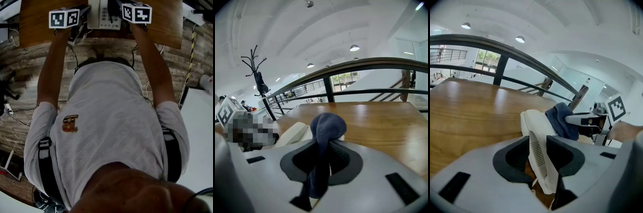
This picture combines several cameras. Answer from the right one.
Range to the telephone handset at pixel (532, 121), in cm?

14.4 centimetres

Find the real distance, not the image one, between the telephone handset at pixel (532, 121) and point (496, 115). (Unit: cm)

17.2 centimetres

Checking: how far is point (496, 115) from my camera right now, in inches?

8.9 inches

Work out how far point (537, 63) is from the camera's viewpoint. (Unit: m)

0.491 metres

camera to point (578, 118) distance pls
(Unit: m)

0.157 metres

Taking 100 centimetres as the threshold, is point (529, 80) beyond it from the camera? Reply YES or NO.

YES

